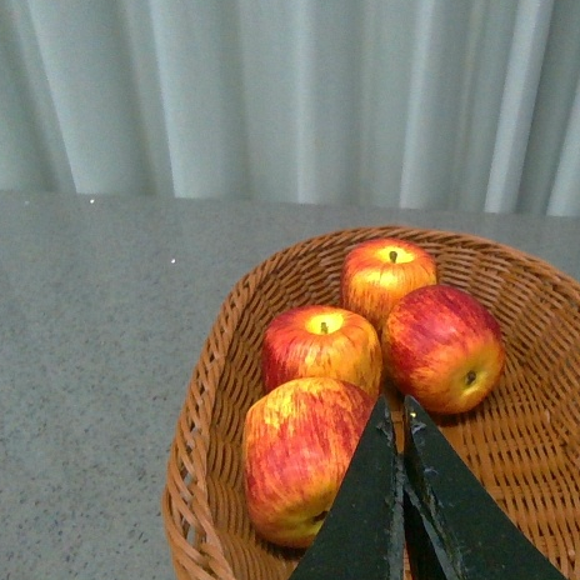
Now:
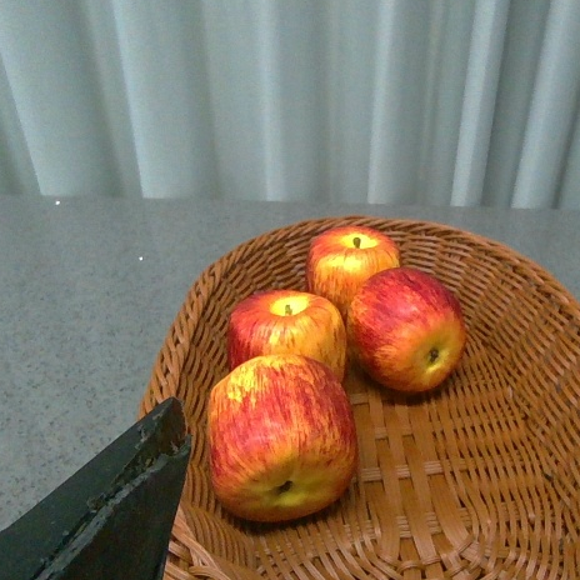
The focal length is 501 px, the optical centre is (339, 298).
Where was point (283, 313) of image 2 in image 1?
[319, 331]
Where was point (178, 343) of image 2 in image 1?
[213, 358]
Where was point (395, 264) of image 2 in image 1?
[432, 281]
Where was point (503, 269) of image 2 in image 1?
[542, 286]
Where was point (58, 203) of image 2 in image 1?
[92, 201]
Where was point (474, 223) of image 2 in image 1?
[509, 230]
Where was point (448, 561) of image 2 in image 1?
out of view
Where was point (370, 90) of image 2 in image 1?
[406, 93]
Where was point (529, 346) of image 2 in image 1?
[569, 370]
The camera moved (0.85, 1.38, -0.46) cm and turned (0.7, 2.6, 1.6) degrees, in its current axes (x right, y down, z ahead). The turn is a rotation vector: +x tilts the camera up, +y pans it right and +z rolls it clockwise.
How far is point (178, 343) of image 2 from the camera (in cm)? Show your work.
Match in image 1: (213, 358)
Lens distortion: small
Corrected for the turn = (213, 358) rotated by (-0.7, -2.6, -1.6) degrees = (190, 369)
Shift in y = 369 - 343 = 26 px
Pixels from centre = 369 - 298 = 71 px
Depth = (focal length * move down - pixels from centre * move ahead) / shift = (501 * 1.38 - 71 * (-0.46)) / 26 = (691.38 - (-32.66)) / 26 = 724.04 / 26 = 27.8 cm
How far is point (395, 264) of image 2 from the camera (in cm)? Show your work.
Match in image 1: (432, 281)
Lens distortion: small
Corrected for the turn = (432, 281) rotated by (-0.7, -2.6, -1.6) degrees = (408, 285)
Shift in y = 285 - 264 = 21 px
Pixels from centre = 285 - 298 = -13 px
Depth = (focal length * move down - pixels from centre * move ahead) / shift = (501 * 1.38 - (-13) * (-0.46)) / 21 = (691.38 - 5.98) / 21 = 685.4 / 21 = 32.6 cm
